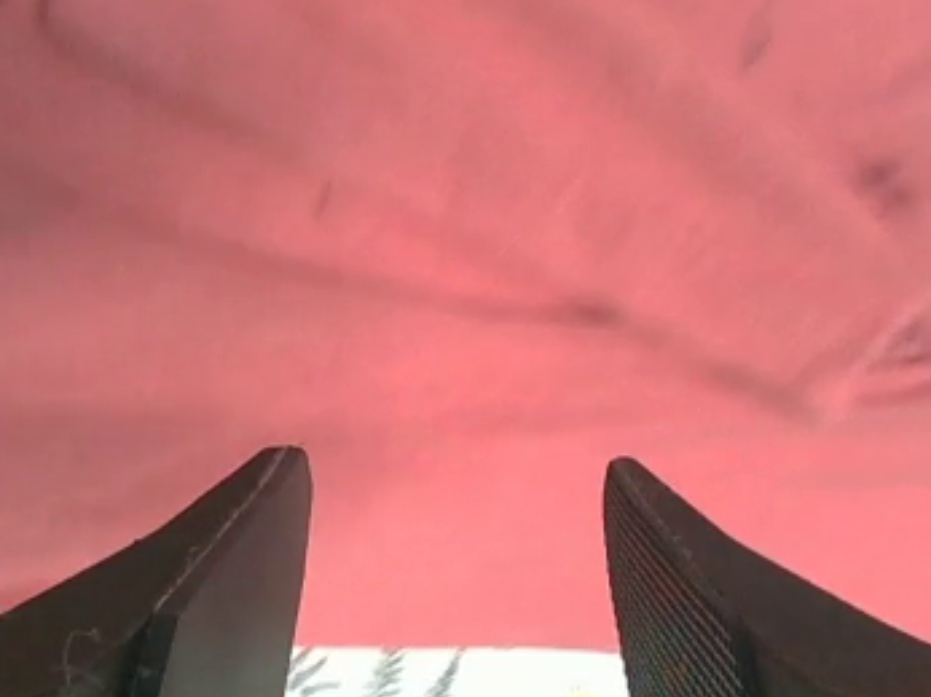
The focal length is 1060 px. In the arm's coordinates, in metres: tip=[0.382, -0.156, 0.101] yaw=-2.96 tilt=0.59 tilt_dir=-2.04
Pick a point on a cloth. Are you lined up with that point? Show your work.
Cloth: pixel (862, 180)
Spot straight below the gripper: (298, 284)
Gap right in the picture ≈ 0.141 m
Gap up in the picture ≈ 0.011 m
Picture right, in the arm's axes = (cos(yaw), sin(yaw)) = (cos(-2.96), sin(-2.96)) = (-0.984, -0.181)
Picture up, in the arm's axes = (-sin(yaw), cos(yaw)) = (0.181, -0.984)
Move = gap right · picture right + gap up · picture up = 0.141 · (-0.984, -0.181) + 0.011 · (0.181, -0.984) = (-0.137, -0.036) m
Goal = tip + move = (0.382, -0.156) + (-0.137, -0.036) = (0.245, -0.192) m
Length of the move = √((-0.137)² + (-0.036)²) = 0.142 m
Lined up (within 0.02 m)? 0.142 ≥ 0.02, so no
